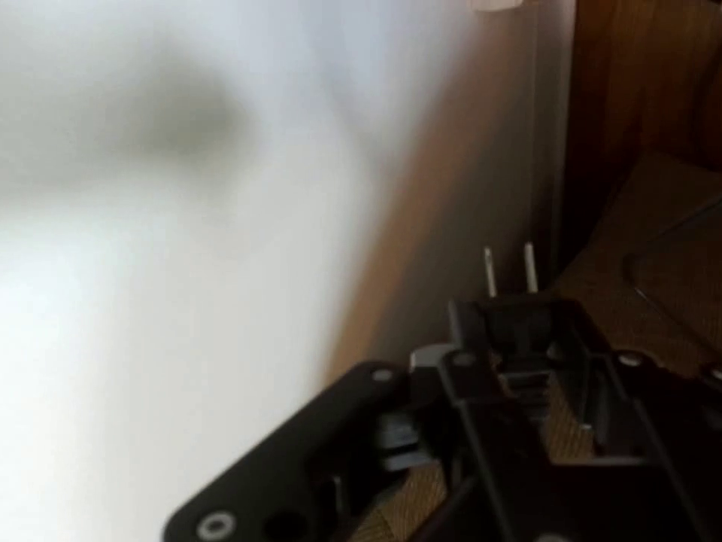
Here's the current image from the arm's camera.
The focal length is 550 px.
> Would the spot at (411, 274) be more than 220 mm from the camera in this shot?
yes
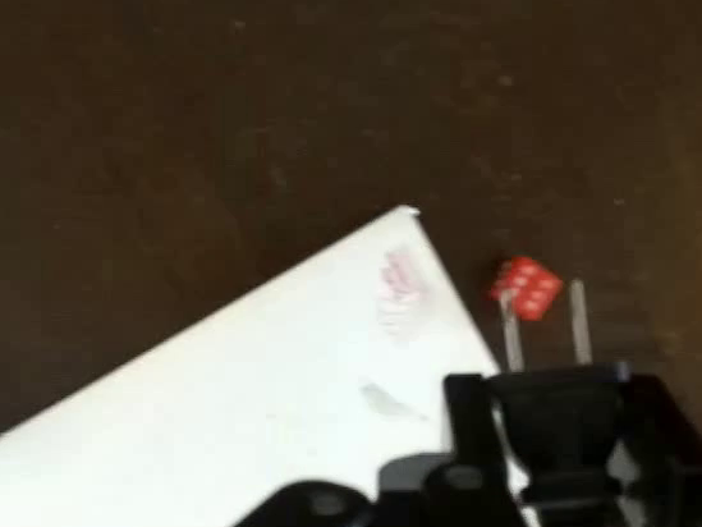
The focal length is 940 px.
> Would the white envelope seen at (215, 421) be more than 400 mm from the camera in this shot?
no
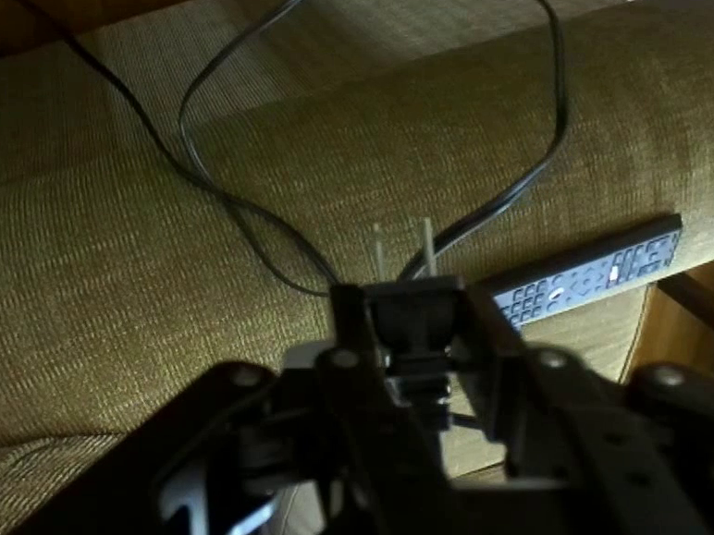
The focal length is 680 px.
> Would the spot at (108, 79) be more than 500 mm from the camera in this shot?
yes
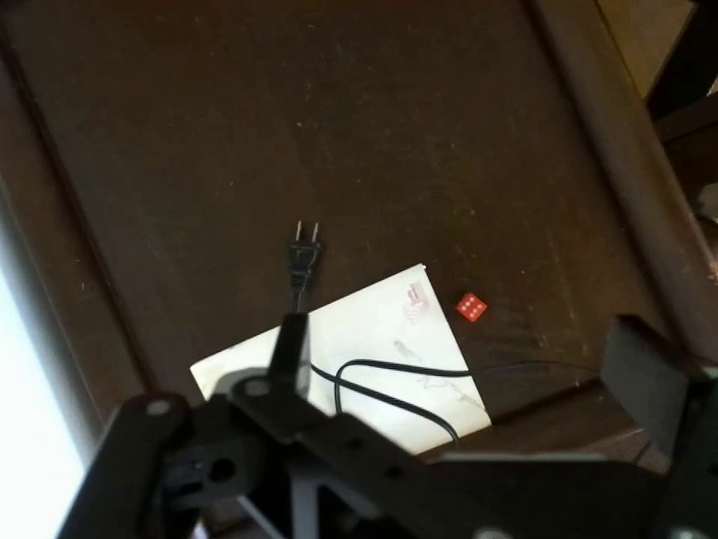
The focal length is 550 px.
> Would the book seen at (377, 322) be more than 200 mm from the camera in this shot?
yes
